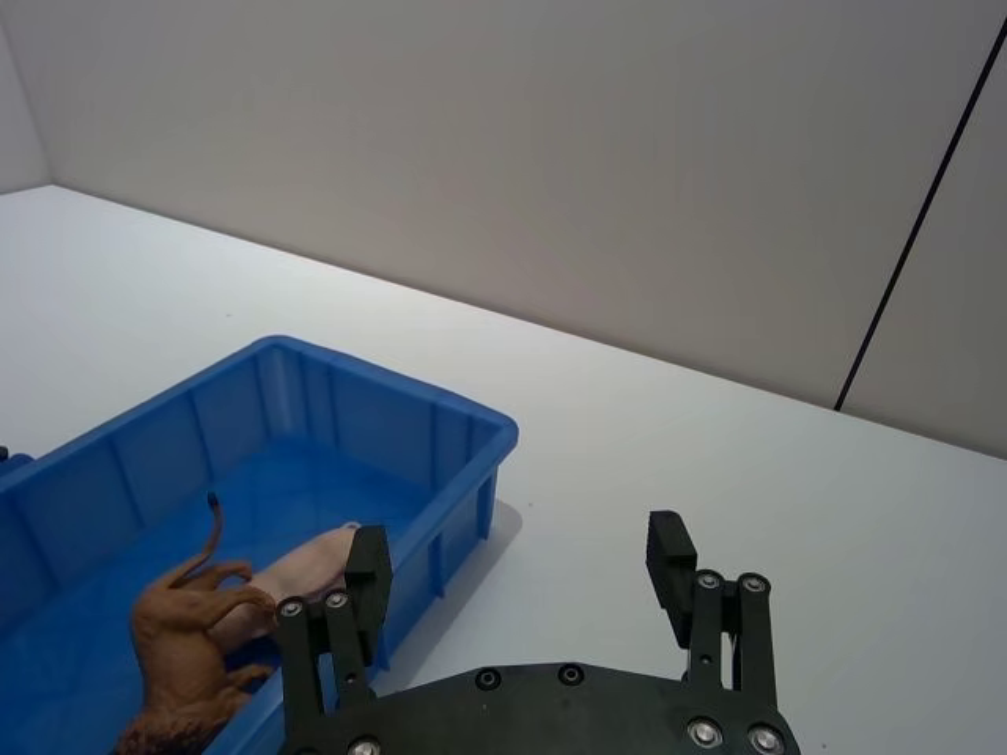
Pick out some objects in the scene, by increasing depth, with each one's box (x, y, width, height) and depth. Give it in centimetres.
1. brown lion figurine: [113, 492, 162, 263]; 22.9 cm
2. blue plastic bin: [0, 337, 518, 418]; 40.7 cm

